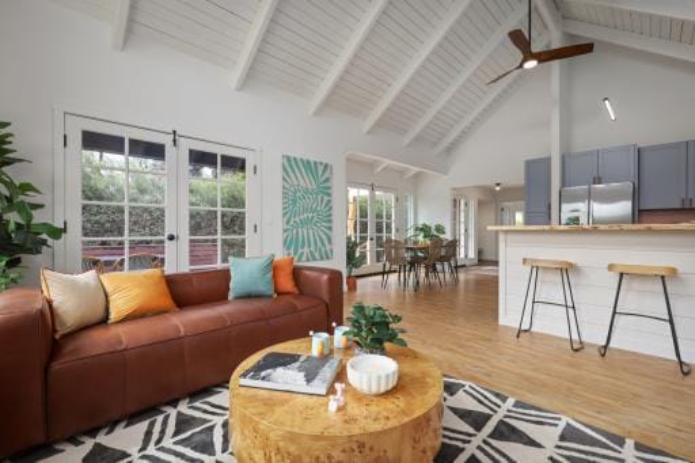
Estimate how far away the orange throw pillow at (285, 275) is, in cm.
291.2
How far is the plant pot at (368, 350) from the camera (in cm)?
151.7
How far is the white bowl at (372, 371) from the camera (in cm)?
122.8
